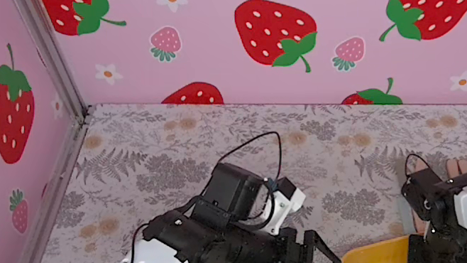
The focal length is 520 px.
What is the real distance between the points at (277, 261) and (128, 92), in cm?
73.1
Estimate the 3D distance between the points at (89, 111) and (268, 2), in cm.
53.2
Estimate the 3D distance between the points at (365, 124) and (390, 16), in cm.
25.1
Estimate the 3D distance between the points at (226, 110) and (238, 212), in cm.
61.8
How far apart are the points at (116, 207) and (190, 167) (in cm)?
17.3
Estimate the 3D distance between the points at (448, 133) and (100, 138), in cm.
79.7
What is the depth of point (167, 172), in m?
1.12
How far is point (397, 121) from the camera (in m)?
1.21
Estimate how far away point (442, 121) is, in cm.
121.5
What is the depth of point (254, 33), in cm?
111.9
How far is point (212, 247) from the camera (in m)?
0.58
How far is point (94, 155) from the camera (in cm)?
114.8
